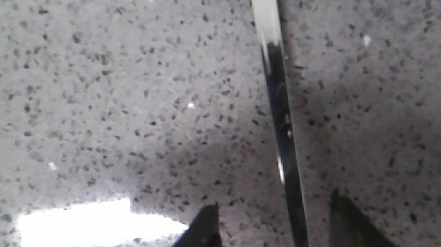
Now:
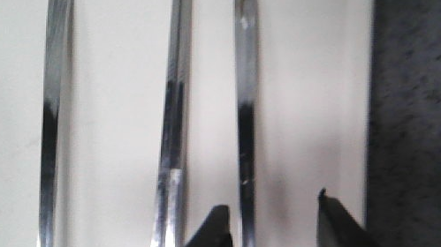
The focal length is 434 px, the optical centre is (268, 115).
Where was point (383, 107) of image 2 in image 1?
out of view
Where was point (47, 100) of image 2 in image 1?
out of view
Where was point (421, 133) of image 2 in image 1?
out of view
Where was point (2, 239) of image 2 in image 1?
out of view
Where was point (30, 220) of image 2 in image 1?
out of view
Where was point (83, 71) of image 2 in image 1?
out of view
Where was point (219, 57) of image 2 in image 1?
out of view
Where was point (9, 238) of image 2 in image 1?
out of view
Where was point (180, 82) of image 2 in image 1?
out of view
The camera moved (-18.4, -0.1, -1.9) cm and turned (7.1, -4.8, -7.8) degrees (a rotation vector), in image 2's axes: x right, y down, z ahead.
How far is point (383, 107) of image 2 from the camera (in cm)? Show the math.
In image 1: out of view, so can't triangulate
Depth by eye: about 17.8 cm
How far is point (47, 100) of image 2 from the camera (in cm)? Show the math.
In image 1: out of view, so can't triangulate
Depth by eye: about 18.6 cm
